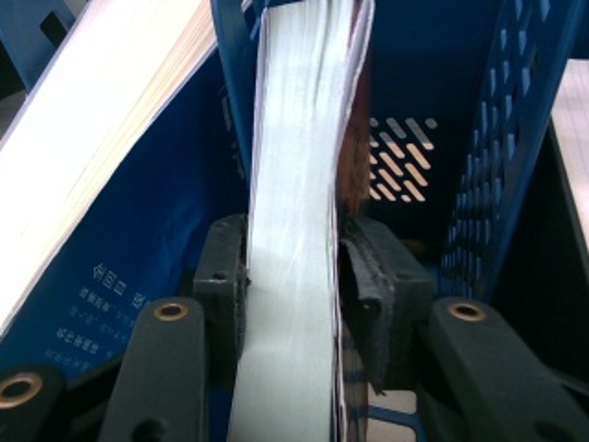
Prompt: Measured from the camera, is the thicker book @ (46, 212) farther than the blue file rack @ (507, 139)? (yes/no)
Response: No.

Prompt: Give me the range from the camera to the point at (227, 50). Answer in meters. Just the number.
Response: 0.112

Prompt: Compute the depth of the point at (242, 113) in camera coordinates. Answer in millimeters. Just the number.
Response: 117

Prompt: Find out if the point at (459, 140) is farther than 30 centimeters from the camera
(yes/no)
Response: No.

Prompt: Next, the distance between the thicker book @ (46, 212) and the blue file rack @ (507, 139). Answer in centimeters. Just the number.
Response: 14.3

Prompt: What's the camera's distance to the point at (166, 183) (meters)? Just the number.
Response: 0.131

